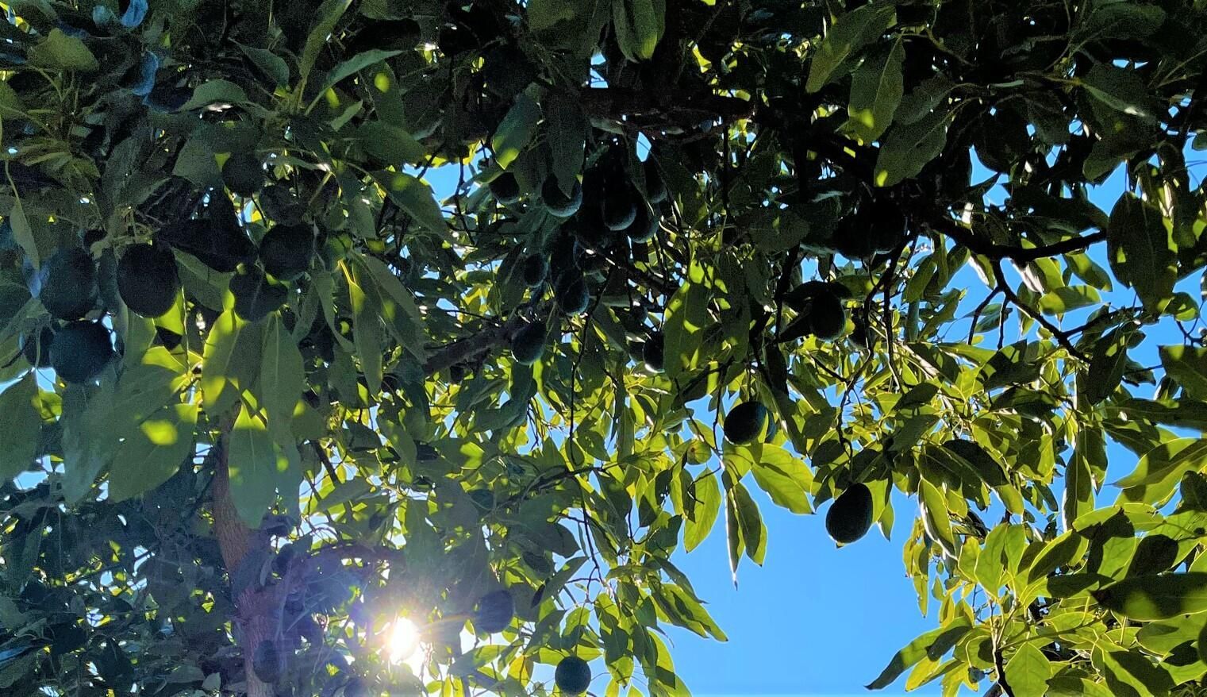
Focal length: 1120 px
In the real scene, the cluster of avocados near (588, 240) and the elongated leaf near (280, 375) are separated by 2.2 feet, point to point.
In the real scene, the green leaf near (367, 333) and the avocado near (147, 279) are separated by 0.9 feet, point to point.
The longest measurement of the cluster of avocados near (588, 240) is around 1.3 feet.
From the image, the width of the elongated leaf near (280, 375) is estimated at 0.2 feet.
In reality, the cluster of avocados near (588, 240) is 0.9 feet wide.
